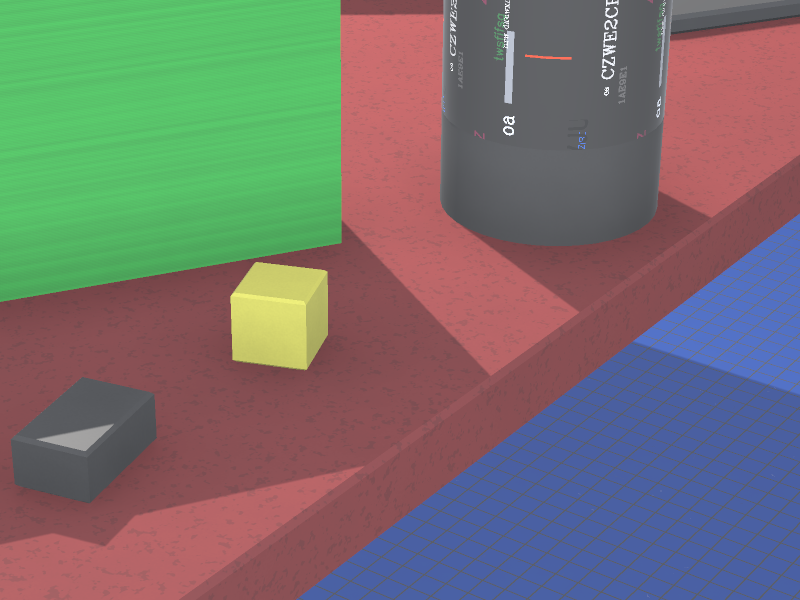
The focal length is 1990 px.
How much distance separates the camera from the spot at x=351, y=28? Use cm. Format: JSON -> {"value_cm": 99.2}
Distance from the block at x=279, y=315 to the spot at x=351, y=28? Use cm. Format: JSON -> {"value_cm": 35.2}
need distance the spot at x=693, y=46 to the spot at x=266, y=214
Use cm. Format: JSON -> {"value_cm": 31.0}
